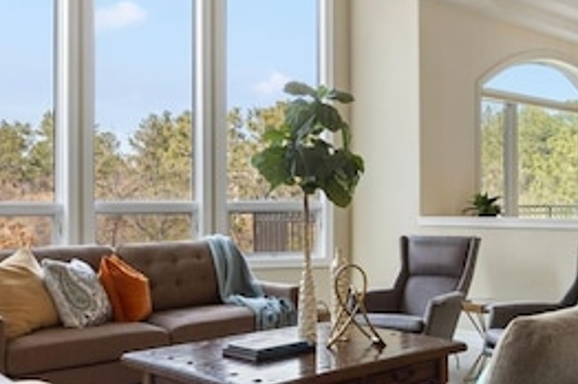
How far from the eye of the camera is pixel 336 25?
23.7ft

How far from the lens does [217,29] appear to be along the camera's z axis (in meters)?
6.93

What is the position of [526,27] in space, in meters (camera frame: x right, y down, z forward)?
(2.42, -1.67, 7.69)

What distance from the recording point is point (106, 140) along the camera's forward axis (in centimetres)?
654

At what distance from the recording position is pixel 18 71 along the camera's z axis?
6.18 m

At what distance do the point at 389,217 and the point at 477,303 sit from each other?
4.26ft

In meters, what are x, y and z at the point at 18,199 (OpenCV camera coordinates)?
(-2.02, 0.06, 6.14)

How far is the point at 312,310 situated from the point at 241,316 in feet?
3.88

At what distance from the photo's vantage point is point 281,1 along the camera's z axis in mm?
7202

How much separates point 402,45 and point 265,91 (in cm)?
131

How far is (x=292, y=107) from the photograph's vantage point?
13.5ft

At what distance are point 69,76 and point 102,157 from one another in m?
0.69

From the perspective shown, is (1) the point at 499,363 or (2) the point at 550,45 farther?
(2) the point at 550,45

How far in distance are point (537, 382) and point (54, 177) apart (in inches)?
204

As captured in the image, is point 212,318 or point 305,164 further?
point 212,318

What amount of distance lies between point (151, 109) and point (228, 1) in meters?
1.21

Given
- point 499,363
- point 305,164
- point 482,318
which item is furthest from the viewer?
point 482,318

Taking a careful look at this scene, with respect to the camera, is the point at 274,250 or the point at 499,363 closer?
the point at 499,363

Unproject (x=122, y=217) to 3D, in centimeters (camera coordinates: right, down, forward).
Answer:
(-135, 21, 660)

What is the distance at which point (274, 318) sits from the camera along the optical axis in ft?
16.9

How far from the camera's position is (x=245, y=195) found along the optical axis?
708 cm

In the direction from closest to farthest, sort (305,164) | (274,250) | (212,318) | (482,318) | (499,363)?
(499,363), (305,164), (212,318), (482,318), (274,250)

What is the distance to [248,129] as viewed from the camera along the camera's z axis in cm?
710
